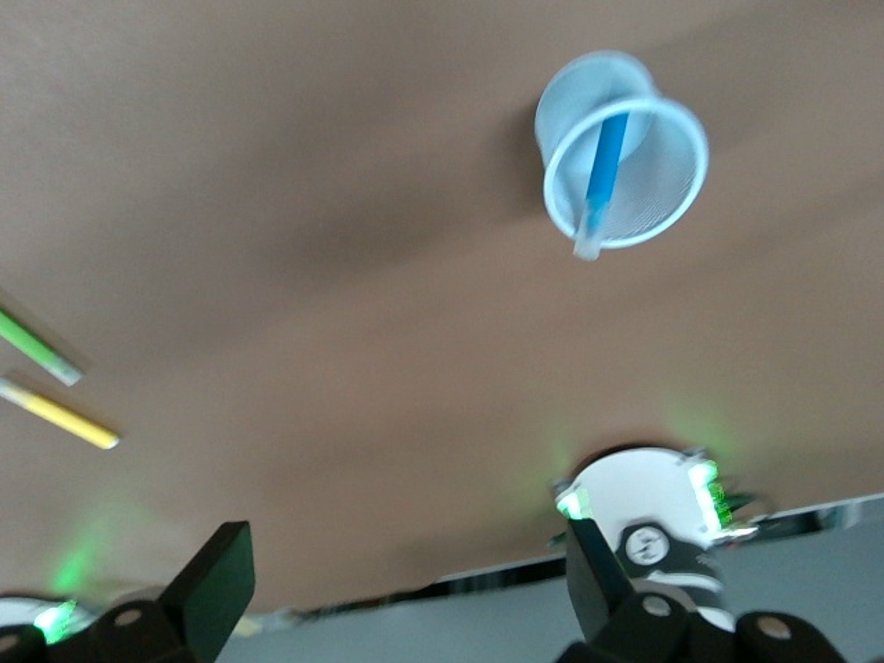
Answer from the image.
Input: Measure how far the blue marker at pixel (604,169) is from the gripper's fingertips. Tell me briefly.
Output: Around 25.0 cm, I'd say.
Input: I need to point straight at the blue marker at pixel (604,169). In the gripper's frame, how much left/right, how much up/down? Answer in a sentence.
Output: Go 10.9 cm right and 14.0 cm up.
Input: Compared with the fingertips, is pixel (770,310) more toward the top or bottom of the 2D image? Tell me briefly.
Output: Pixel (770,310) is closer to the top edge than the fingertips.
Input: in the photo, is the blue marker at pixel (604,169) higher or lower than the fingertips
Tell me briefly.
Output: The blue marker at pixel (604,169) is higher in the photo.
